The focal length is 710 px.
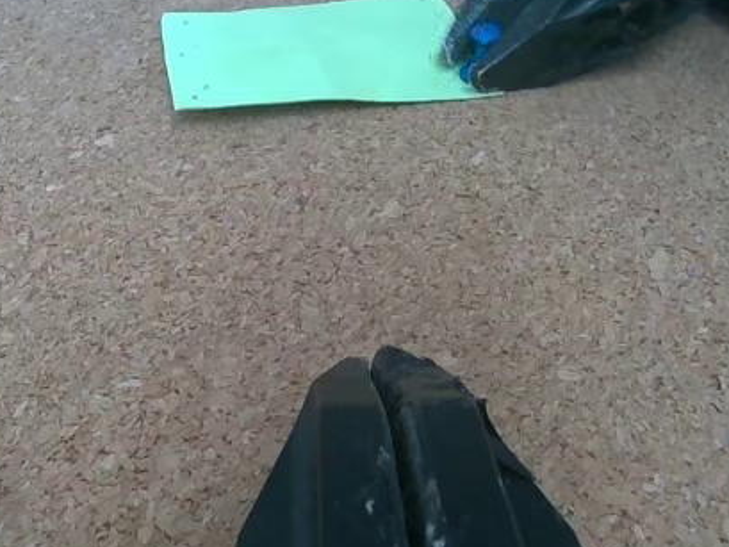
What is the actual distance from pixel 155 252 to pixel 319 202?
0.106 ft

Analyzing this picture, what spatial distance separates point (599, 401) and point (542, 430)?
11 mm

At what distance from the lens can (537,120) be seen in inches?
6.22

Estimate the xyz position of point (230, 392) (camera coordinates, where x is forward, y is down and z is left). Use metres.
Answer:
(0.104, 0.018, 0.020)

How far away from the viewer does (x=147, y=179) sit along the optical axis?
13.6cm

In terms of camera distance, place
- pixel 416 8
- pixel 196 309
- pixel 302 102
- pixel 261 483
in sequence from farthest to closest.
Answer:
1. pixel 416 8
2. pixel 302 102
3. pixel 196 309
4. pixel 261 483

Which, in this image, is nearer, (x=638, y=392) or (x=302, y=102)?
(x=638, y=392)

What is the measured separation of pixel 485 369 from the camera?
11.1cm

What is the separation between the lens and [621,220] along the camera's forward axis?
0.14 metres

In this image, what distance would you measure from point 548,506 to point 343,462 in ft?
0.07

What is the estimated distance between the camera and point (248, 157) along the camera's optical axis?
143 mm

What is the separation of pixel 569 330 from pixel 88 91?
0.11 metres

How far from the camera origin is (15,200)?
0.423 feet

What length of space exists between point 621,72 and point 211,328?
4.72 inches

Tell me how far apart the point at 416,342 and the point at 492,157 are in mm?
52

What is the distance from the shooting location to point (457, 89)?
0.16 meters

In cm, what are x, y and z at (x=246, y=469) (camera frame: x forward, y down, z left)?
(9.5, 2.7, 1.6)

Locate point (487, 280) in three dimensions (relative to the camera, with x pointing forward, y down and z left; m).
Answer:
(0.124, 0.001, -0.021)

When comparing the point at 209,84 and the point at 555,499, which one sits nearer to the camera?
the point at 555,499

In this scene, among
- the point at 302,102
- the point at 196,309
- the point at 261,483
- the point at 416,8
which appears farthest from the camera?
the point at 416,8

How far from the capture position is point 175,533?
0.09m

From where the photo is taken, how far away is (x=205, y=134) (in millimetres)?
147

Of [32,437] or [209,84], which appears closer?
[32,437]
